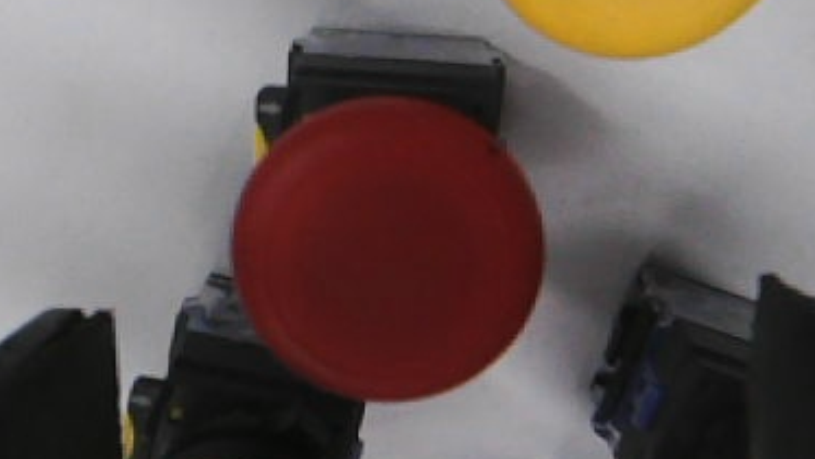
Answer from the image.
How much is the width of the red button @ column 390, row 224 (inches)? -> About 1.5 in.
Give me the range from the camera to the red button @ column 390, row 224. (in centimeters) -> About 12.9 cm.
